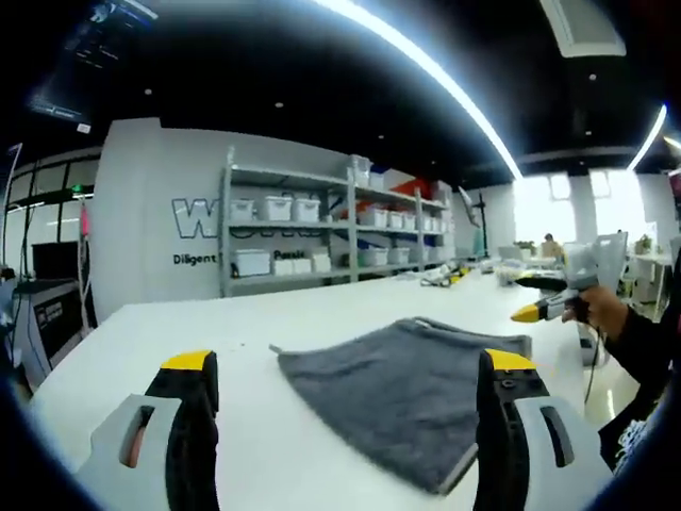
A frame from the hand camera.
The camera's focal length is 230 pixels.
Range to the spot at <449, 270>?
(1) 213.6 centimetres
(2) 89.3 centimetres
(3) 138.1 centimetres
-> 3
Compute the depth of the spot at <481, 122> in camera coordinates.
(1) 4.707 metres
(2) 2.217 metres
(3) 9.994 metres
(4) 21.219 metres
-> 2
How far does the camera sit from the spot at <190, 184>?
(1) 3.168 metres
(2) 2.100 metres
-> 2
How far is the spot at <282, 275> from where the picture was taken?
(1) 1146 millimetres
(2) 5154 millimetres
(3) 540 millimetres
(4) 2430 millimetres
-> 4
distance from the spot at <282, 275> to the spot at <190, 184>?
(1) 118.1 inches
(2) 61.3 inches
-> 2
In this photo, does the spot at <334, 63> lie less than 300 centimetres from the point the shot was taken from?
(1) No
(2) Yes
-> 2
